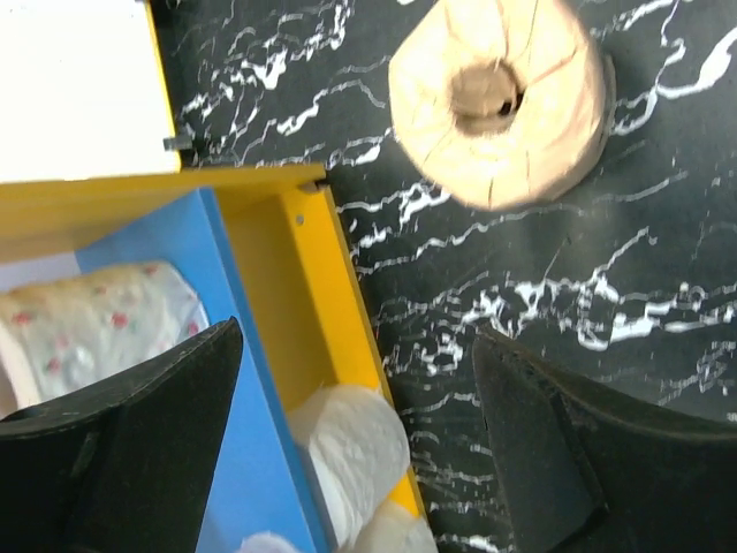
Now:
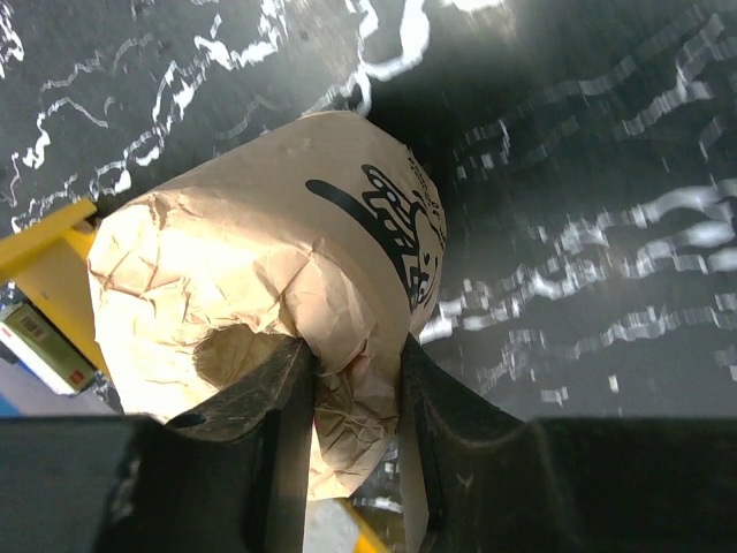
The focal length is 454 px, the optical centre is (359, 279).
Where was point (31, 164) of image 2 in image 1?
[284, 130]
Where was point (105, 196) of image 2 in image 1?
[342, 166]
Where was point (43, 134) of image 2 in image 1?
[314, 107]
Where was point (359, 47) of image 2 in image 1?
[659, 73]
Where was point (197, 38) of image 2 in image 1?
hidden
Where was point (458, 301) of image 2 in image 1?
[668, 302]
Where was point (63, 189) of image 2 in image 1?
[301, 155]
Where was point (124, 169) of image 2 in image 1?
[378, 144]
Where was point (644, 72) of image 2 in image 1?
out of view
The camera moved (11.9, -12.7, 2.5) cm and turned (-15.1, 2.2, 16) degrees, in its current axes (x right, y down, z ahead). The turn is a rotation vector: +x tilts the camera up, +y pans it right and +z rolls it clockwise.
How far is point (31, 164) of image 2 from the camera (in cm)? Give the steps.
Match in image 1: (284, 130)
Lens distortion: small
Corrected for the turn = (284, 130) rotated by (15.1, -2.2, -16) degrees = (194, 15)
Shift in x = 194 − 31 = 163 px
Pixels from centre = 194 − 359 = -165 px
Depth = (focal length × move right − pixels from centre × move ahead) ÷ shift = (454 × 11.9 − (-165) × 2.5) ÷ 163 = (5402.6 − (-412.5)) ÷ 163 = 5815.1 ÷ 163 = 35.7 cm
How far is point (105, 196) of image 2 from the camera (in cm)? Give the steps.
Match in image 1: (342, 166)
Lens distortion: small
Corrected for the turn = (342, 166) rotated by (15.1, -2.2, -16) degrees = (270, 41)
Shift in x = 270 − 105 = 165 px
Pixels from centre = 270 − 359 = -89 px
Depth = (focal length × move right − pixels from centre × move ahead) ÷ shift = (454 × 11.9 − (-89) × 2.5) ÷ 165 = (5402.6 − (-222.5)) ÷ 165 = 5625.1 ÷ 165 = 34.1 cm
